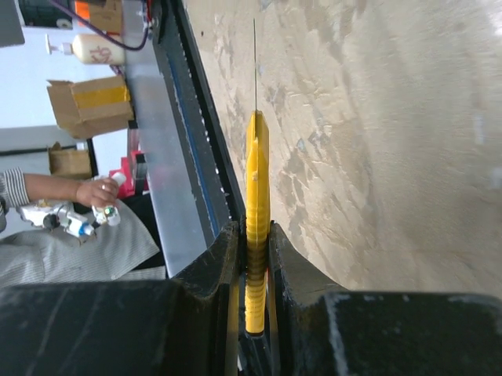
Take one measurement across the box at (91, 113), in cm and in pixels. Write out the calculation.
Physical size: about 15.5 cm
Edges: (89, 81), (93, 136)
Apparent size = sqrt((93 - 89)^2 + (136 - 81)^2) = 55 px
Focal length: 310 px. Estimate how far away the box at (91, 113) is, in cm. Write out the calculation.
Depth = focal length * physical size / apparent size = 310 * 15.5 / 55 = 87.4 cm
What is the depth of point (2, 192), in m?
0.786
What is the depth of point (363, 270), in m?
0.178
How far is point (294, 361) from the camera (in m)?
0.062
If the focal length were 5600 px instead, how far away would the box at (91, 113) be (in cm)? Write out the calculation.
Depth = focal length * physical size / apparent size = 5600 * 15.5 / 55 = 1578.2 cm
